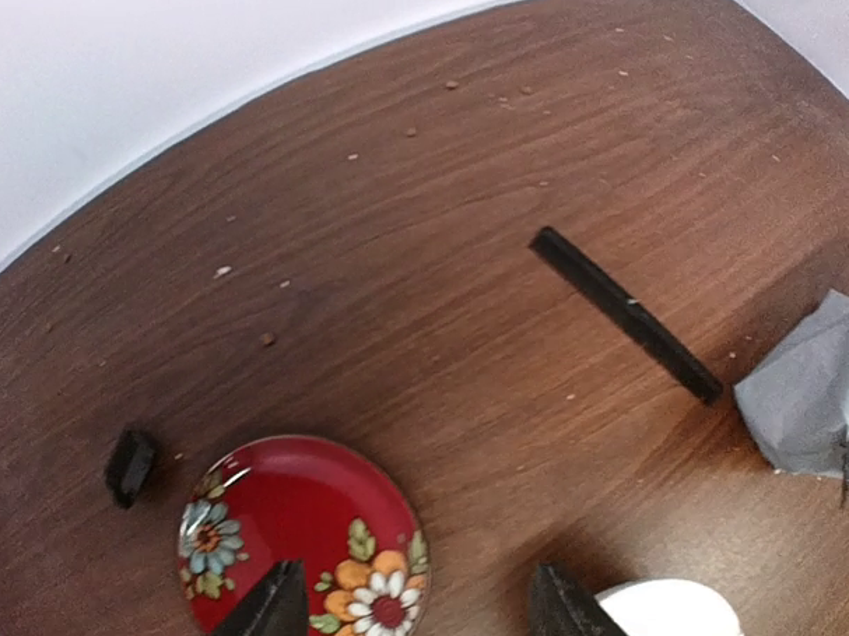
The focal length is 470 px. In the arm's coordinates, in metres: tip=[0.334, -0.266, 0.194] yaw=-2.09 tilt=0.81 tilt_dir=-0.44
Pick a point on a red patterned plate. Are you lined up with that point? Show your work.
Red patterned plate: pixel (305, 461)
Spot straight below the gripper: (441, 544)
Gap right in the picture ≈ -0.081 m
Gap up in the picture ≈ 0.048 m
Picture right, in the arm's axes = (cos(yaw), sin(yaw)) = (cos(-2.09), sin(-2.09)) = (-0.496, -0.868)
Picture up, in the arm's axes = (-sin(yaw), cos(yaw)) = (0.868, -0.496)
Move = gap right × picture right + gap up × picture up = -0.081 × (-0.496, -0.868) + 0.048 × (0.868, -0.496) = (0.082, 0.046) m
Target = tip + move = (0.334, -0.266) + (0.082, 0.046) = (0.416, -0.220) m
Distance to move = √(0.082² + 0.046²) = 0.094 m
Lined up (within 0.02 m)? 0.094 ≥ 0.02, so no
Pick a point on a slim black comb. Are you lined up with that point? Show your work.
Slim black comb: pixel (625, 315)
Spot straight below the gripper: (441, 544)
Gap right in the picture ≈ 0.127 m
Gap up in the picture ≈ 0.144 m
Picture right, in the arm's axes = (cos(yaw), sin(yaw)) = (cos(-2.09), sin(-2.09)) = (-0.496, -0.868)
Picture up, in the arm's axes = (-sin(yaw), cos(yaw)) = (0.868, -0.496)
Move = gap right × picture right + gap up × picture up = 0.127 × (-0.496, -0.868) + 0.144 × (0.868, -0.496) = (0.062, -0.182) m
Target = tip + move = (0.334, -0.266) + (0.062, -0.182) = (0.396, -0.448) m
Distance to move = √(0.062² + (-0.182)²) = 0.192 m
Lined up (within 0.02 m)? 0.192 ≥ 0.02, so no
